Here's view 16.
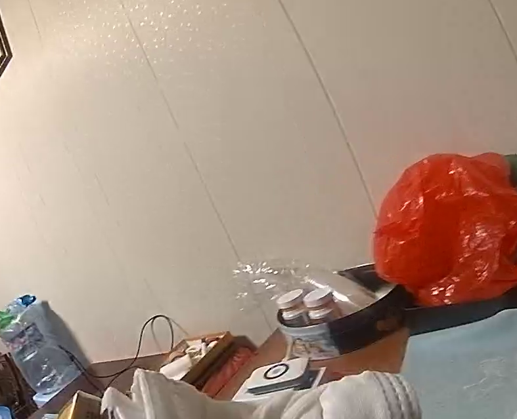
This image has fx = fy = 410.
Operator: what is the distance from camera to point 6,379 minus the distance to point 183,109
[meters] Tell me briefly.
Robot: I'd say 1.30 m.
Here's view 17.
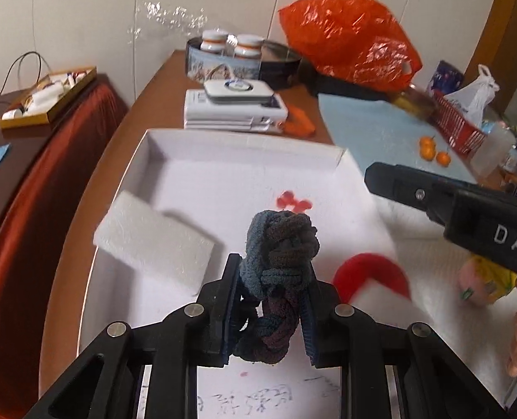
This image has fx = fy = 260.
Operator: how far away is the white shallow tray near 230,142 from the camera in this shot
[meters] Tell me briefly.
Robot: I'd say 0.29 m.
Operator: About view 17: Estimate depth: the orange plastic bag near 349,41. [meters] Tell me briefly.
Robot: That's 0.42 m.
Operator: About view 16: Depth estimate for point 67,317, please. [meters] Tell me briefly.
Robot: It's about 1.63 m away.
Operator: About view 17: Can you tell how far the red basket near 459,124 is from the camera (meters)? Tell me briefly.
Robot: About 0.48 m.
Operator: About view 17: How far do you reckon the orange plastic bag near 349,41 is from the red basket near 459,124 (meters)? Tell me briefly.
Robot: Around 0.35 m, point to point.
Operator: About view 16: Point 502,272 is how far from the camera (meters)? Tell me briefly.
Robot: Roughly 0.47 m.
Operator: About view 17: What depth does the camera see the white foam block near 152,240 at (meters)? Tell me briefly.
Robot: 0.18 m or so.
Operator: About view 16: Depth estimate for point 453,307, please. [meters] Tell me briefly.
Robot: I'd estimate 0.53 m.
